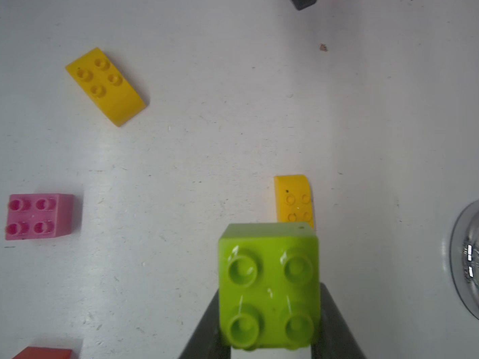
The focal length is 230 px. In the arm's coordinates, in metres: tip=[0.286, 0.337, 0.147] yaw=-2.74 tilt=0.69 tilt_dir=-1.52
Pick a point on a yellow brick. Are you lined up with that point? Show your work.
Yellow brick: pixel (294, 201)
Going straight down, the gripper lands at: (262, 294)
Error right in the picture ≈ 0.071 m
Error up in the picture ≈ 0.039 m
Picture right, in the arm's axes = (cos(yaw), sin(yaw)) = (cos(-2.74), sin(-2.74)) = (-0.920, -0.391)
Picture up, in the arm's axes = (-sin(yaw), cos(yaw)) = (0.391, -0.920)
Move = error right × picture right + error up × picture up = 0.071 × (-0.920, -0.391) + 0.039 × (0.391, -0.920) = (-0.050, -0.064) m
Goal = tip + move = (0.286, 0.337) + (-0.050, -0.064) = (0.236, 0.273) m
Length of the move = √((-0.050)² + (-0.064)²) = 0.081 m
Lined up (within 0.02 m)? 0.081 ≥ 0.02, so no
